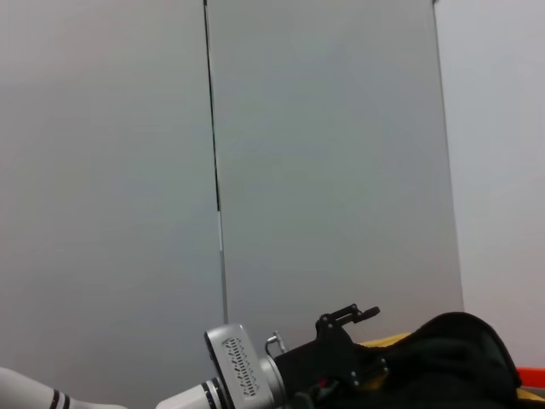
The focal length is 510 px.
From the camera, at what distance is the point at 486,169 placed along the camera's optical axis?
850mm

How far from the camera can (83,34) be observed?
2.584 ft

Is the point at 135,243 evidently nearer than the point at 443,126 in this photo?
Yes

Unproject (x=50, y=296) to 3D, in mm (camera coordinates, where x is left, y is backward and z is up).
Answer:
(328, -751, -130)

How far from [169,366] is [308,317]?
0.23 meters

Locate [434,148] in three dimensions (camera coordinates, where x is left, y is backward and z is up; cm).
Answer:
(-27.9, -92.5, 10.2)

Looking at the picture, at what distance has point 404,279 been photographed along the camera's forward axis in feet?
2.94

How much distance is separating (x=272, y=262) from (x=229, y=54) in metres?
0.34

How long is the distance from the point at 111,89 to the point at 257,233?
317 mm

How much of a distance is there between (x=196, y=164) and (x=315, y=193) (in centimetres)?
20.3

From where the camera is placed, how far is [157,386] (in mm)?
778

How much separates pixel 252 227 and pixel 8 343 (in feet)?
1.27

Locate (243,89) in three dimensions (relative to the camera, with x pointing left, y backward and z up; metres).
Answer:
(0.056, -0.845, 0.191)

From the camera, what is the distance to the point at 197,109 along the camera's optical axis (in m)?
0.82

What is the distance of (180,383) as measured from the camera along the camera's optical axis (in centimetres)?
78.8

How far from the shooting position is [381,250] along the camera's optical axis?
0.89 meters

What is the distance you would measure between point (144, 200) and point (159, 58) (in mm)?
225

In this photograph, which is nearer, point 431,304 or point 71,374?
point 71,374

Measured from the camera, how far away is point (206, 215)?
2.689ft

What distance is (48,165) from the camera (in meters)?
0.76

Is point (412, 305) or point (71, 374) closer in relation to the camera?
point (71, 374)
